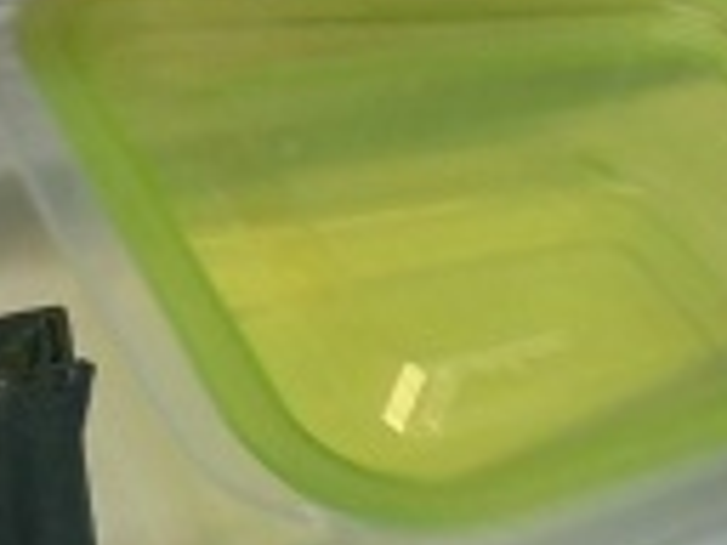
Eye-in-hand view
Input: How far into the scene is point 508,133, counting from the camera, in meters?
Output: 0.254
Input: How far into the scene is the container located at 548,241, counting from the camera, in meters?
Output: 0.244
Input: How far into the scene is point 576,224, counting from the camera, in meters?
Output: 0.249
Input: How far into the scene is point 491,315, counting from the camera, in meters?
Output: 0.227
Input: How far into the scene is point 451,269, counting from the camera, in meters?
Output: 0.234
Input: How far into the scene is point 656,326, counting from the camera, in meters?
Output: 0.232
